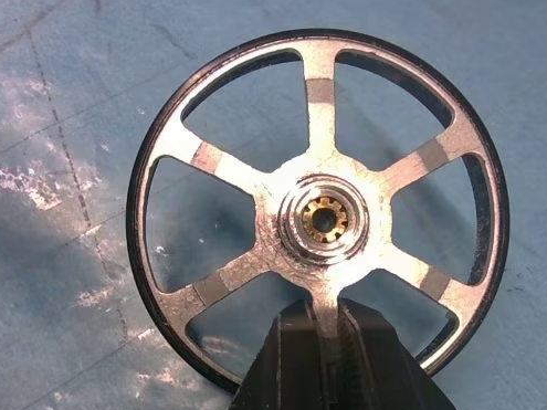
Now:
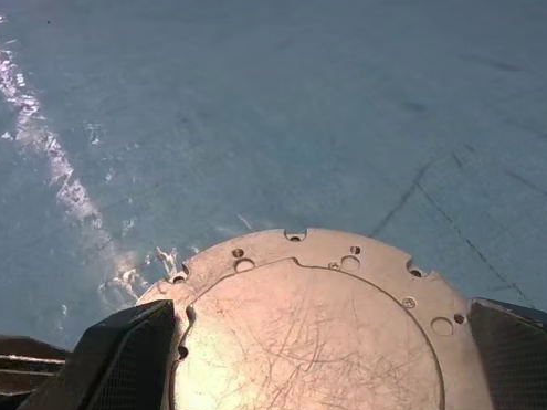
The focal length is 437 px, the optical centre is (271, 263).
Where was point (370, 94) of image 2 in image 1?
out of view
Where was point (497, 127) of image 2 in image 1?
out of view
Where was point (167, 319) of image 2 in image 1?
on the gripper
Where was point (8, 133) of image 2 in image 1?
out of view
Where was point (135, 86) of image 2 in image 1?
out of view
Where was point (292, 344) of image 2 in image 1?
out of view
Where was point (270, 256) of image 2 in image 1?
out of view
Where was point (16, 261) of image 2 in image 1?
out of view
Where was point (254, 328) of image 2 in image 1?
out of view
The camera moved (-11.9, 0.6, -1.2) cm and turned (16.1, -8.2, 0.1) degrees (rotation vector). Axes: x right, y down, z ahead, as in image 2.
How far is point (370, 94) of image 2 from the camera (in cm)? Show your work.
Match in image 1: out of view, so can't triangulate
Depth by eye ≈ 22.2 cm
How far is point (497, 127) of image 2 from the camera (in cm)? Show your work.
Match in image 1: out of view, so can't triangulate
Depth by eye ≈ 20.2 cm
